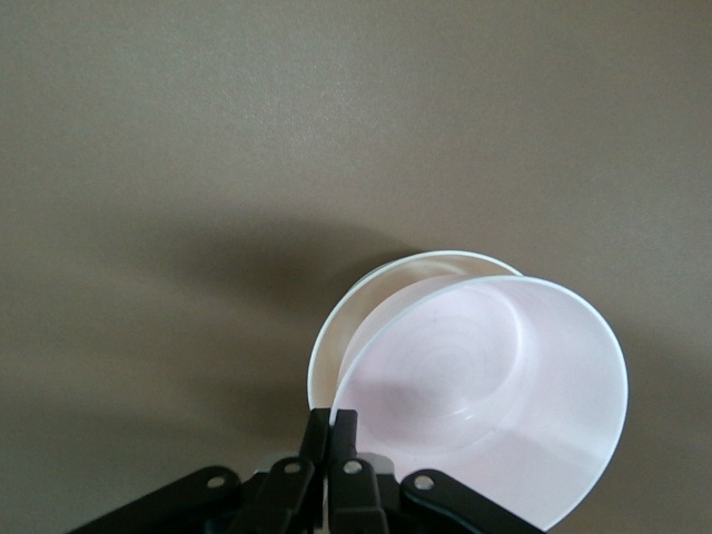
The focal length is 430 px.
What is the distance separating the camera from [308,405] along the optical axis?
237mm

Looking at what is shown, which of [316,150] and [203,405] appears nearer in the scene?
[316,150]

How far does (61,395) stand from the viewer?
0.715 ft

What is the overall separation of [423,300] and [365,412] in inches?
3.01

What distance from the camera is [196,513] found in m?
0.099

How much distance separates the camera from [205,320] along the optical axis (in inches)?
8.58

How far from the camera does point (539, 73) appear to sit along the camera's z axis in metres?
0.208

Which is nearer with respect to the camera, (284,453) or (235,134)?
(235,134)

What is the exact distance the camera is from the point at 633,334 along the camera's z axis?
0.253m

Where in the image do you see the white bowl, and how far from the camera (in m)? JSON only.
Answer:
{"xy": [373, 287], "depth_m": 0.220}

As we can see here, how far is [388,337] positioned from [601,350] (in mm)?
88

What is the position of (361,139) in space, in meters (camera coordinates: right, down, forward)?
(0.001, -0.063, 0.205)

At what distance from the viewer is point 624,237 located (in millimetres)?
236

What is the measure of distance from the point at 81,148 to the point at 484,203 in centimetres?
19.2

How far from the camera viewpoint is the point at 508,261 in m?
0.231

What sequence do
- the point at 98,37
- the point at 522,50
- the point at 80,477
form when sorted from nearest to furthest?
the point at 98,37 → the point at 522,50 → the point at 80,477

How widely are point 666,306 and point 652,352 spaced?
29mm

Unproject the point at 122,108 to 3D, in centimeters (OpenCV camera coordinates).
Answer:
(-10.5, -7.2, 18.9)

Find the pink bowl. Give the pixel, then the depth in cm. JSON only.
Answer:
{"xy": [495, 384], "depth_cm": 21.1}
